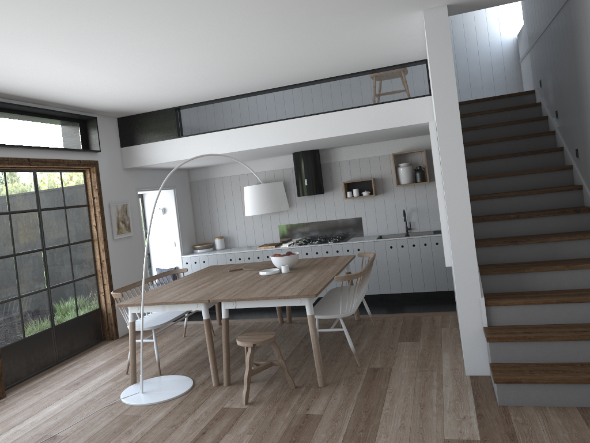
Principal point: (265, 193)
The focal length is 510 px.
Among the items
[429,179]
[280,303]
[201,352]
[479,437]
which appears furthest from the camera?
[429,179]

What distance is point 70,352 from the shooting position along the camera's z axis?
19.0 ft

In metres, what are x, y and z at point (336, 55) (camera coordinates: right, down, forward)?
(0.69, -1.36, 4.98)

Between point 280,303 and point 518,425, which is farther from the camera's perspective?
point 280,303

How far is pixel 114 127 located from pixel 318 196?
3.23 m

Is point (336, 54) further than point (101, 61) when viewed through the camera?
Yes

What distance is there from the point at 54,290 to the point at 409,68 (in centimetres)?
469

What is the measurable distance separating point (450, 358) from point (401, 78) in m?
3.08

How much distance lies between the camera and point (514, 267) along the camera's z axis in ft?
13.4

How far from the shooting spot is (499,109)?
19.9 feet

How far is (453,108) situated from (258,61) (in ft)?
6.20

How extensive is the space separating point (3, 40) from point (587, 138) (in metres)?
4.68

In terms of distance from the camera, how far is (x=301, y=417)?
11.7 ft

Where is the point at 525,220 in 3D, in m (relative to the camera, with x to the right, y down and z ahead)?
(2.31, 0.24, 4.53)

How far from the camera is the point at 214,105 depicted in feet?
21.4

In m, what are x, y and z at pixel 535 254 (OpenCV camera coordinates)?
(2.26, 0.51, 4.27)

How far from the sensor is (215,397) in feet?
13.5

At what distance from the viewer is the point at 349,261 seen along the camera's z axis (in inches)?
218

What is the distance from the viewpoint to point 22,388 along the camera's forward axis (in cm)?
492

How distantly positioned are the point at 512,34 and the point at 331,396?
570 cm

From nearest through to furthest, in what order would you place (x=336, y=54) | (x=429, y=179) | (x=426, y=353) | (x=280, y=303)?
(x=280, y=303) → (x=426, y=353) → (x=336, y=54) → (x=429, y=179)

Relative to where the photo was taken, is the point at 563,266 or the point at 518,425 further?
the point at 563,266

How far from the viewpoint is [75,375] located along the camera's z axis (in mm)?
5128
